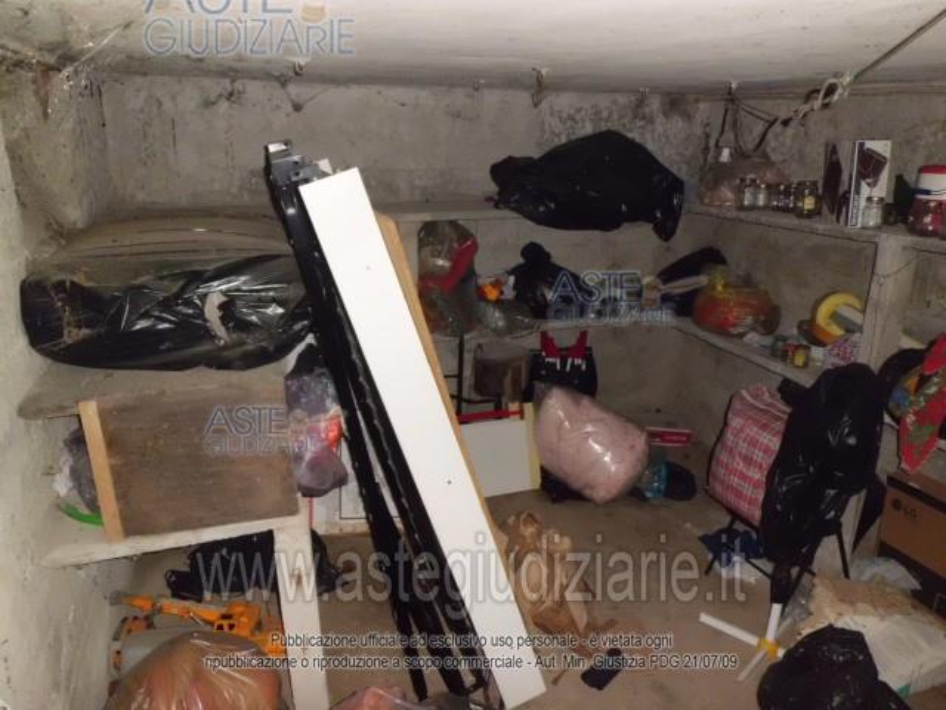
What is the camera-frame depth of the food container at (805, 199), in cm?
236.0
